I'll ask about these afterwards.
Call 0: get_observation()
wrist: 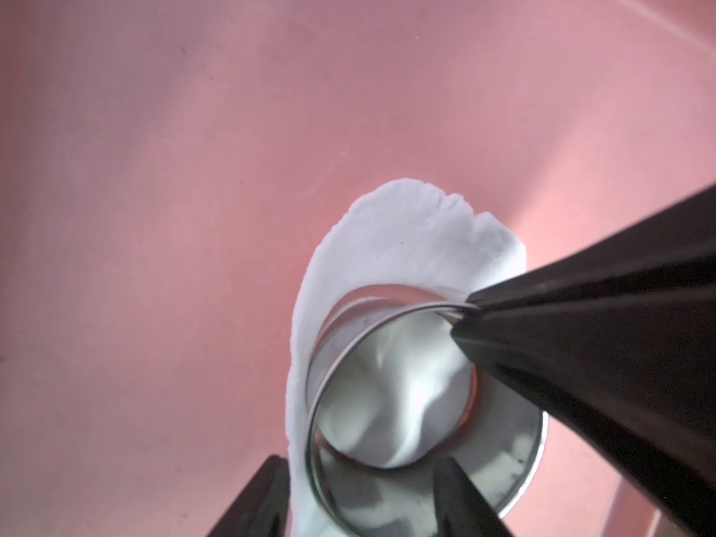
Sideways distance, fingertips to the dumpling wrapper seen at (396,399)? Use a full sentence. The horizontal offset in the image from the tool tip to the dumpling wrapper seen at (396,399) is 1.6 cm right.
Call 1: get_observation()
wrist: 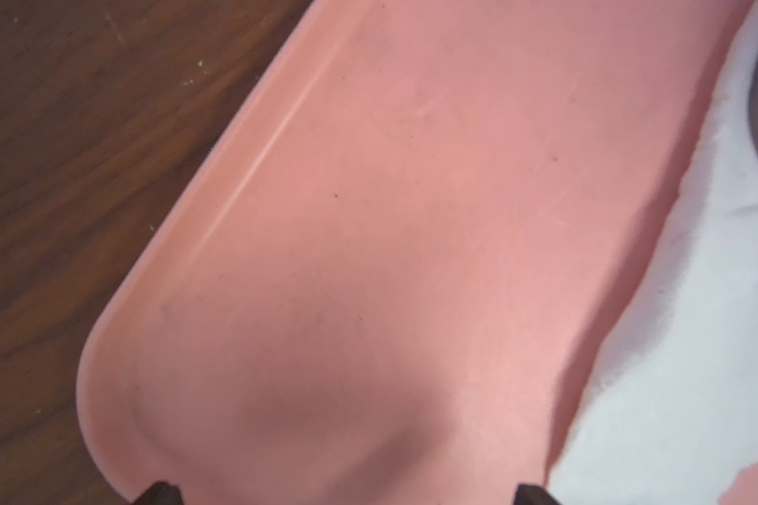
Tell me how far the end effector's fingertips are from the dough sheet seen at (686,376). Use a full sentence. Measured at the fingertips, my distance to the dough sheet seen at (686,376) is 11.2 cm.
